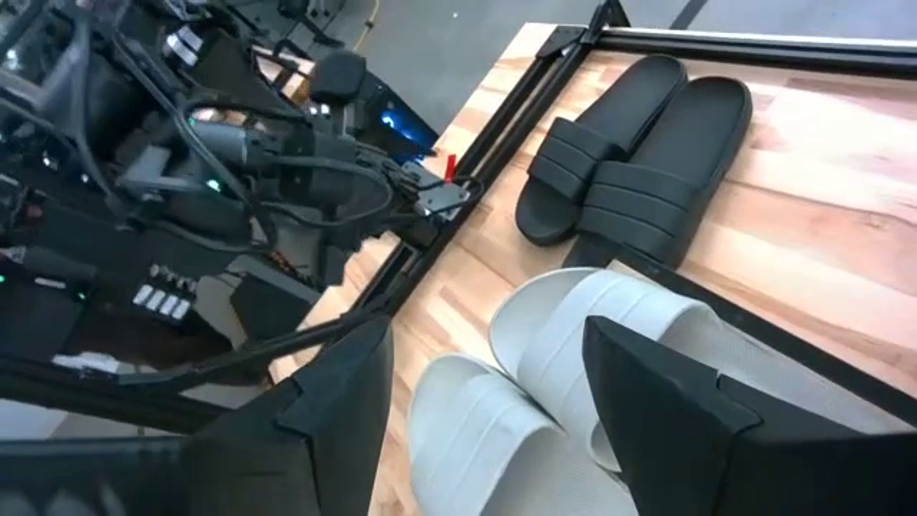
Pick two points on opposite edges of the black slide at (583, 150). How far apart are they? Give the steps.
Actual size ≈ 27.1 cm
Opposite edges: (522, 232), (654, 56)
Apparent size = √((654 - 522)² + (232 - 56)²) = 220 px
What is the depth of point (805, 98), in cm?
46.1
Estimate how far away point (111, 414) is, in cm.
51.5
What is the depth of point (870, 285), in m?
0.361
